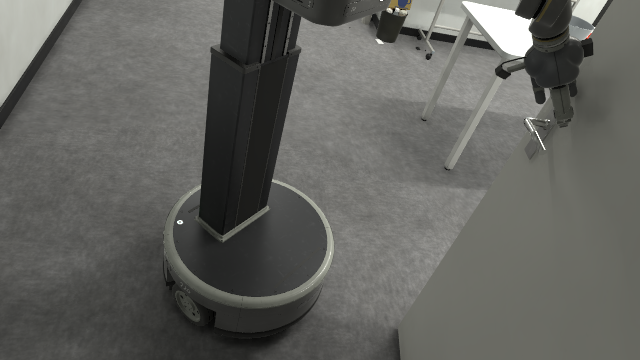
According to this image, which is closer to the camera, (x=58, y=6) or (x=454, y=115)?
(x=58, y=6)

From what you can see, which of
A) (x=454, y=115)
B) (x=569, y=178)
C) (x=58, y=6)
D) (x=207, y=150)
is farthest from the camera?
(x=454, y=115)

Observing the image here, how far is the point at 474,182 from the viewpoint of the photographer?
2.568 metres

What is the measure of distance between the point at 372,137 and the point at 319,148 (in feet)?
1.227

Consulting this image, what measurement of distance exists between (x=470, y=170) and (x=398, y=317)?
118.8 cm

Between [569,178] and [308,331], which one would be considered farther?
[308,331]

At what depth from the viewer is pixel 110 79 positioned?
249.4 centimetres

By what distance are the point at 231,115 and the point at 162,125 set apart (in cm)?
123.3

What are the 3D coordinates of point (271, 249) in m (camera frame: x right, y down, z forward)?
(-0.167, 0.239, 1.560)

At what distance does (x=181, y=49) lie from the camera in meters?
2.896

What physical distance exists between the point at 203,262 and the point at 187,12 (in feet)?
7.962

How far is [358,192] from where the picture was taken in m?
2.279

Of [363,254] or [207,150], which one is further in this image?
[363,254]

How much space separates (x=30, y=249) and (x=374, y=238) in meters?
1.365

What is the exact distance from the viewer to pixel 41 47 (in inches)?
96.40

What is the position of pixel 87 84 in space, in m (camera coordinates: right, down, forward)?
(-1.237, -0.508, 2.416)

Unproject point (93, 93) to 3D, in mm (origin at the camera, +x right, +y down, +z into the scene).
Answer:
(-1183, -452, 2372)

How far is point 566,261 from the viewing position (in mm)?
889

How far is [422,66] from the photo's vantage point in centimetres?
353.2

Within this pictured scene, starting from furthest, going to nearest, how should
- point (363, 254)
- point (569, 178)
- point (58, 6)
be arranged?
point (58, 6) → point (363, 254) → point (569, 178)

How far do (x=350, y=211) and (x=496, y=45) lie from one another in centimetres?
103.6

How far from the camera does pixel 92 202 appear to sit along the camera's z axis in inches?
73.17

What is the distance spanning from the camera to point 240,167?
136.6cm
